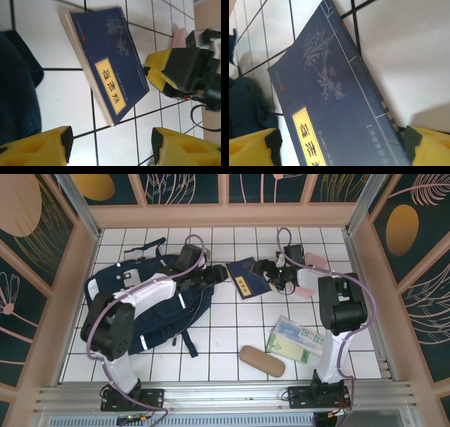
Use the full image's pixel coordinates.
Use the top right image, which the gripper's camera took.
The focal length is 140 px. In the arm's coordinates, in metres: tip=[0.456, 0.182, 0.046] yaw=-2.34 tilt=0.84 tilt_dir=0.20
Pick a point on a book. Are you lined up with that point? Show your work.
Book: at (343, 110)
Spot straight below the gripper: (361, 126)
Error right in the picture ≈ -0.018 m
Error up in the picture ≈ 0.010 m
Picture right, in the arm's axes = (cos(yaw), sin(yaw)) = (cos(-2.34), sin(-2.34)) = (-0.696, -0.718)
Picture up, in the arm's axes = (-sin(yaw), cos(yaw)) = (0.718, -0.696)
Move = error right × picture right + error up × picture up = -0.018 × (-0.696, -0.718) + 0.010 × (0.718, -0.696) = (0.020, 0.006) m
New position = tip + move = (0.456, 0.182) + (0.020, 0.006) = (0.476, 0.188) m
Length of the move = √(0.020² + 0.006²) = 0.021 m
Lined up (within 0.02 m)? 0.021 ≥ 0.02, so no
